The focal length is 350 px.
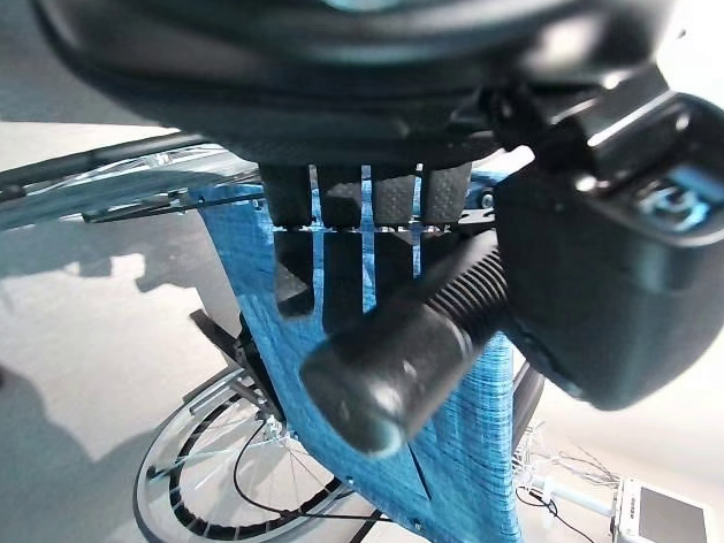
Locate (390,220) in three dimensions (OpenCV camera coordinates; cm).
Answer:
(1.0, -1.7, 11.7)

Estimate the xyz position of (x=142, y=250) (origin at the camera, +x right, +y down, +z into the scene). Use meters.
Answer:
(-0.456, -0.044, 0.750)

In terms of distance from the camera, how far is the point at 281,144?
70mm

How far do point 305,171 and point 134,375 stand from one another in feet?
2.731

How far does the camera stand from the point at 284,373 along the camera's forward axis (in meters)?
0.491

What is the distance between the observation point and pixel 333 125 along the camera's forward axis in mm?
61

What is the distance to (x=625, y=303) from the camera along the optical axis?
5.2 cm

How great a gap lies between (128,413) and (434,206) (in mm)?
876

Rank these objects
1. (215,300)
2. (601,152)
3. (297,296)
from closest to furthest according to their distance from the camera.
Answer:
(601,152)
(297,296)
(215,300)

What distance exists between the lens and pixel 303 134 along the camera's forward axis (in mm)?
65

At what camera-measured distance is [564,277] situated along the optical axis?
2.38 inches

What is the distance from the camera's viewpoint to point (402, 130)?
62 mm

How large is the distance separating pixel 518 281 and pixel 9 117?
837 millimetres

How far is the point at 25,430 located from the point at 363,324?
2.815 ft

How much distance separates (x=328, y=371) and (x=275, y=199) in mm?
66

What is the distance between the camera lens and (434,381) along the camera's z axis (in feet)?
0.221

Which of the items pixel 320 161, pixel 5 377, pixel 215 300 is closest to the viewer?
pixel 320 161

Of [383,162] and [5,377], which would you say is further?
[5,377]

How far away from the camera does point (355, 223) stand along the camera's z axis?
120mm

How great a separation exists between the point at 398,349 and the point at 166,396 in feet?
2.945

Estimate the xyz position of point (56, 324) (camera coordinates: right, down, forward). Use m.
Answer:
(-0.553, 0.098, 0.654)

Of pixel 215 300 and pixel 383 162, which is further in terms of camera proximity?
pixel 215 300
